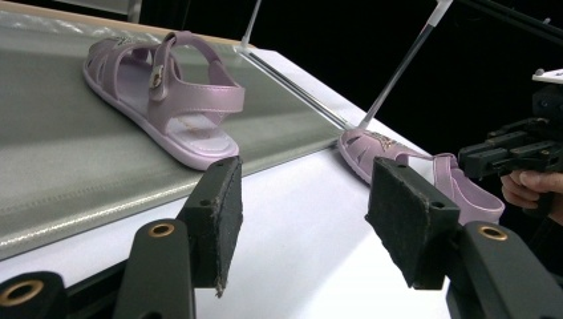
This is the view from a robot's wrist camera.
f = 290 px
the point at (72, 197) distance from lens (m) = 0.16
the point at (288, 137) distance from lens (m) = 0.32
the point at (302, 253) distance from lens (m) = 0.20
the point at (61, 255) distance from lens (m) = 0.13
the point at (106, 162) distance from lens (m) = 0.19
